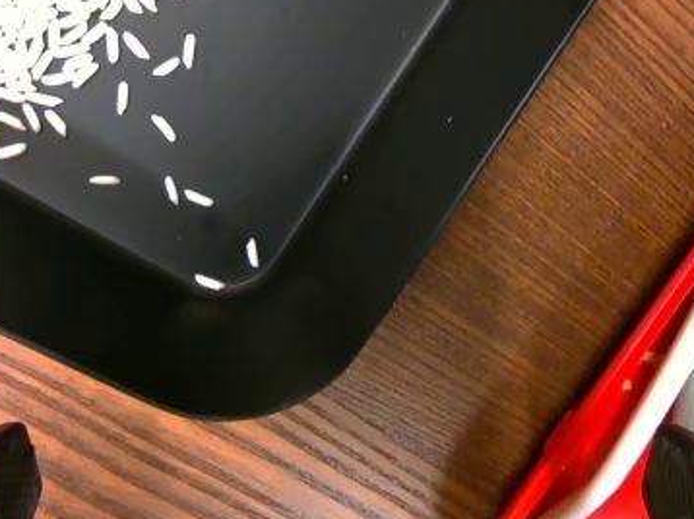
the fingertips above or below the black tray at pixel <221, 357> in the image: below
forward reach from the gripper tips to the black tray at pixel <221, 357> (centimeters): 3.0
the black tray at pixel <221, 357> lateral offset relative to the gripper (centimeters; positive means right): -2.4
